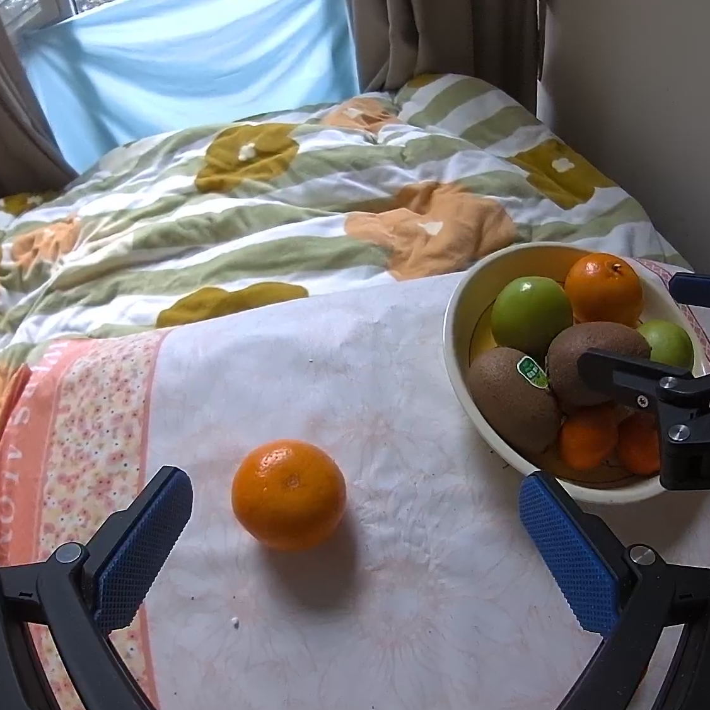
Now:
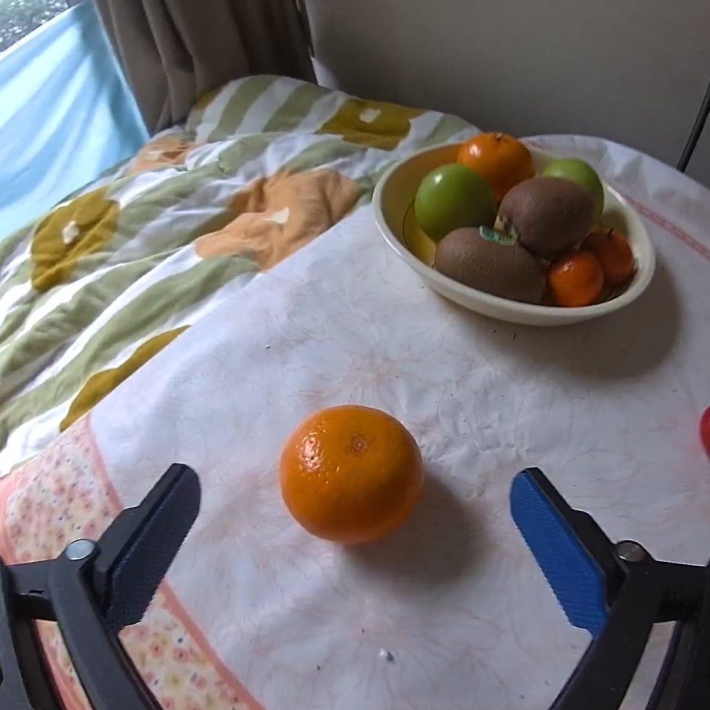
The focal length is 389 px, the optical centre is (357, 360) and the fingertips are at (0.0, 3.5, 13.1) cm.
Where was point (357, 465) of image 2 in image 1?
[280, 495]
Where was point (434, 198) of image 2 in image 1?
[510, 306]
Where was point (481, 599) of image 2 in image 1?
[319, 637]
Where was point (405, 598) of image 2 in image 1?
[274, 597]
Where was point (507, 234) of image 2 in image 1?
[546, 376]
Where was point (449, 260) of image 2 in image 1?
[475, 375]
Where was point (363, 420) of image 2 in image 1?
[310, 466]
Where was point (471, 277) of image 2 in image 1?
[485, 401]
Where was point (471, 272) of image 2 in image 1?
[487, 396]
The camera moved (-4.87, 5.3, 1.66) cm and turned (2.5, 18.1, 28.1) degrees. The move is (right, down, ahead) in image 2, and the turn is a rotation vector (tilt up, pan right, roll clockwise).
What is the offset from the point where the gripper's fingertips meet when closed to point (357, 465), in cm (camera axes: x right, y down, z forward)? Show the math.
Same point in image 1: (280, 495)
Lens distortion: small
Without the rotation = (280, 495) rotated by (-2.5, -18.1, -28.1) degrees = (232, 581)
Shift in x = 232 − 357 = -125 px
Pixels from centre = 232 − 357 = -125 px
Depth = (focal length × move right − pixels from centre × move ahead) / shift = (389 × (-4.87) − (-125) × 1.66) / (-125) = (-1894.43 − (-207.5)) / (-125) = -1686.93 / (-125) = 13.5 cm
Right of the camera = (x − centre x) × depth / focal length = (357 − 357) × 13.5 / 389 = 0.0 cm
Down from the camera = (y − centre y) × depth / focal length = (465 − 360) × 13.5 / 389 = 3.6 cm
From the fingertips = (right, down, depth) − fingertips = (0.0, 3.6, 13.5) − (0.0, 3.5, 13.1) = (0.0, 0.1, 0.4) cm
Would the fingertips close on that exact spot? yes
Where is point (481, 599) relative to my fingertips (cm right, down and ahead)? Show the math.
Same point in image 1: (319, 637)
Lens distortion: large, but it has little effect on this depth
Without the rotation = (319, 637) rotated by (-2.5, -18.1, -28.1) degrees = (343, 685)
Shift in x = 343 − 481 = -138 px
Pixels from centre = 343 − 357 = -14 px
Depth = (focal length × move right − pixels from centre × move ahead) / shift = (389 × (-4.87) − (-14) × 1.66) / (-138) = (-1894.43 − (-23.24)) / (-138) = -1871.19 / (-138) = 13.6 cm
Right of the camera ≈ 5.3 cm
Down from the camera ≈ 10.2 cm
From the fingertips = (right, down, depth) − fingertips = (5.3, 10.2, 13.6) − (0.0, 3.5, 13.1) = (5.3, 6.7, 0.5) cm
Would the fingertips close on that exact spot? no
